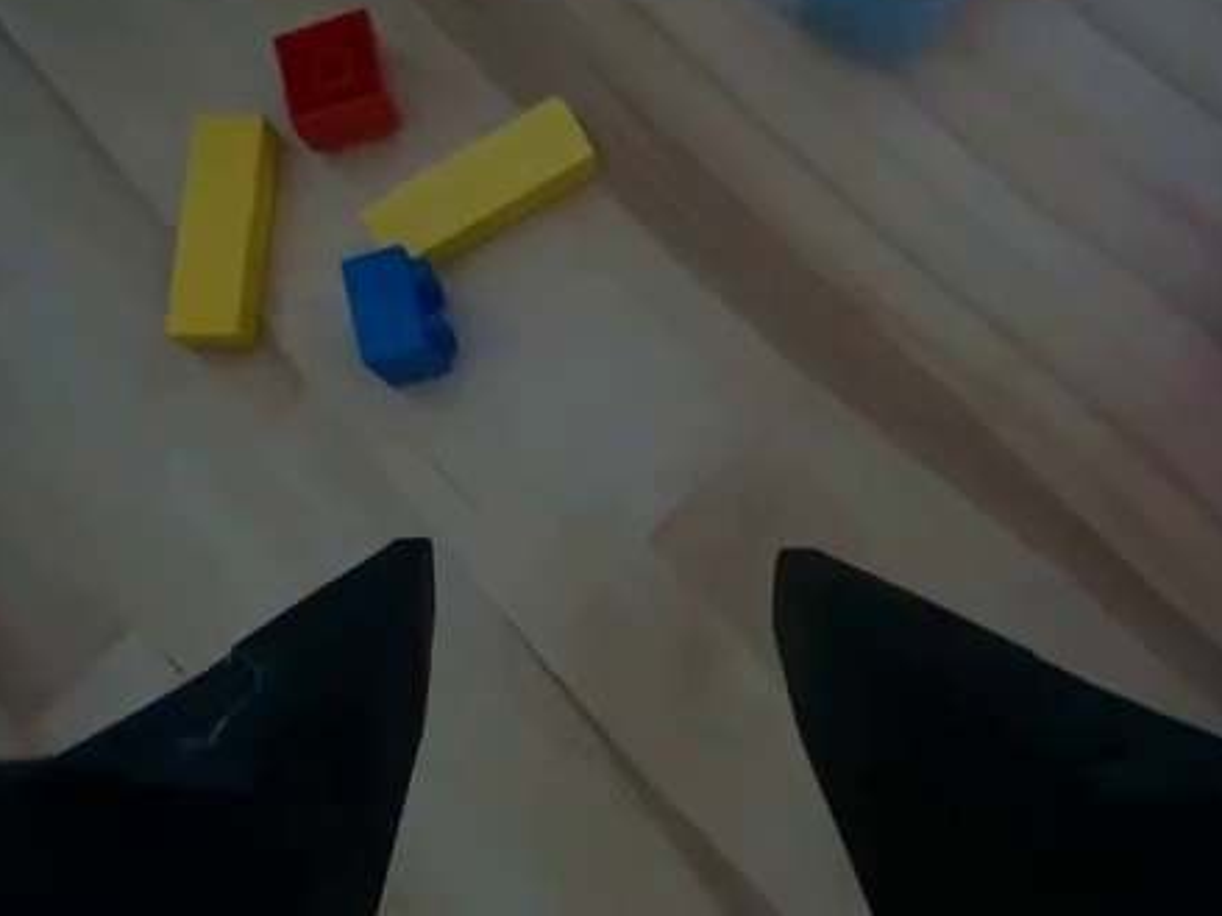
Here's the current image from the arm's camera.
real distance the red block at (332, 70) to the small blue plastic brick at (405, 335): 4in
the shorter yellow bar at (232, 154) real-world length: 3in
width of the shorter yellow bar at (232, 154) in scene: 1in
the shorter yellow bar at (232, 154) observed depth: 11in
